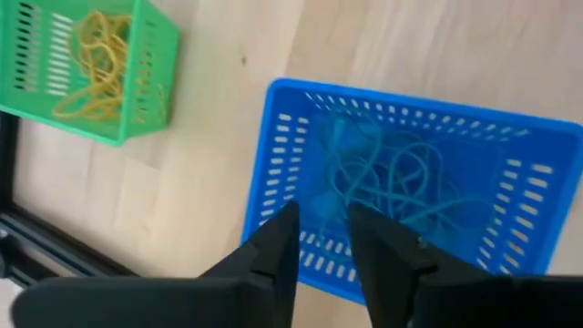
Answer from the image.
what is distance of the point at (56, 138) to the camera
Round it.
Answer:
Looks like 0.31 metres.
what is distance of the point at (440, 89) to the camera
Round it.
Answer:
Looks like 0.19 metres.
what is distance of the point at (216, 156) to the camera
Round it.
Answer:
Looks like 0.25 metres.
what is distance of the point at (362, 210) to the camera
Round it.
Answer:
Looks like 0.09 metres.
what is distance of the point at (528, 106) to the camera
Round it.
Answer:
Looks like 0.18 metres.
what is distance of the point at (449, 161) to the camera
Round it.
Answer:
Looks like 0.19 metres.
